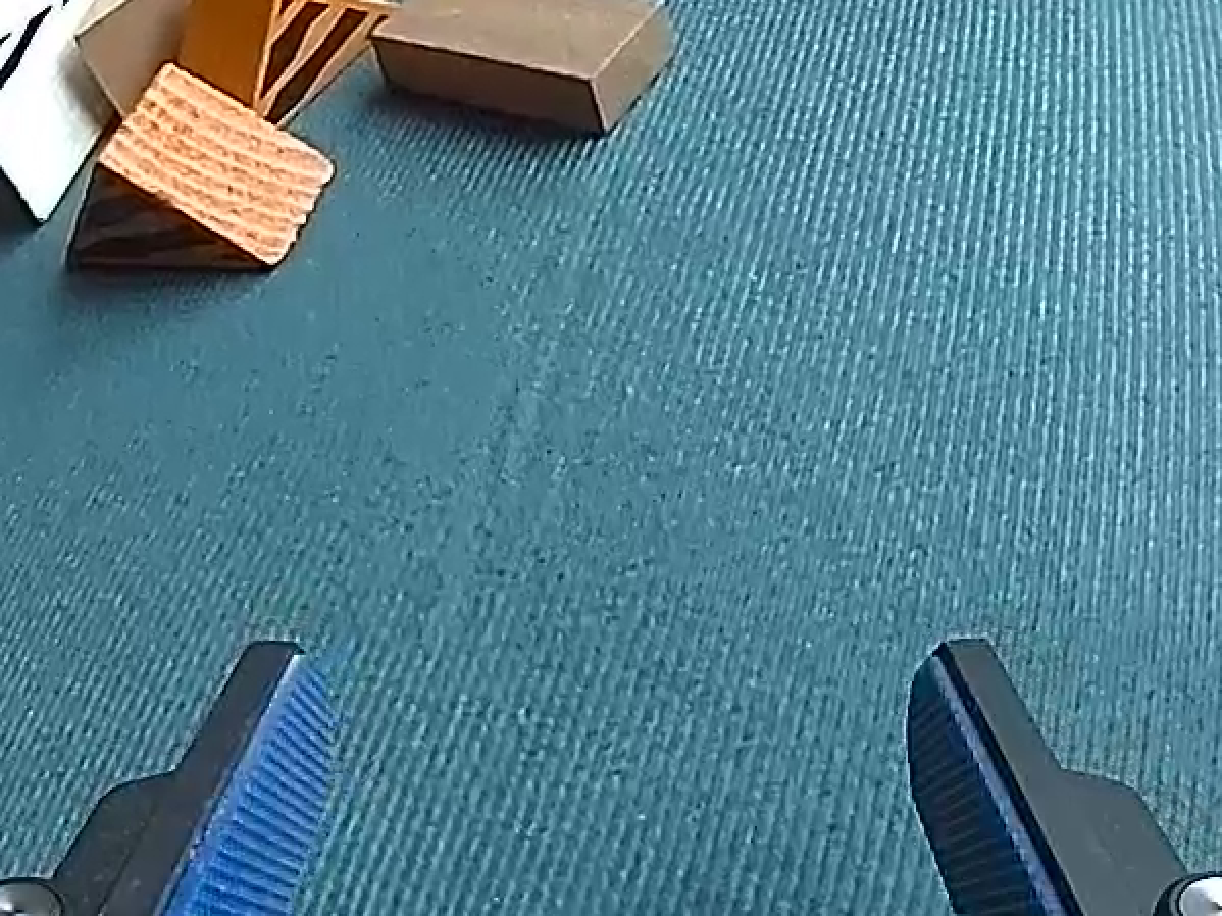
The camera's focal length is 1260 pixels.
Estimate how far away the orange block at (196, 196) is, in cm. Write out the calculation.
Actual size ≈ 3.7 cm
Edge pixels: (155, 268), (248, 107)
Size in pixels = √((248 − 155)² + (268 − 107)²) = 186 px
Distance from the camera = focal length × actual size ÷ size in pixels = 1260 × 3.7 ÷ 186 = 25.1 cm
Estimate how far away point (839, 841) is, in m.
0.139
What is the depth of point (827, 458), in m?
0.176
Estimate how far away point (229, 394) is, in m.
0.214
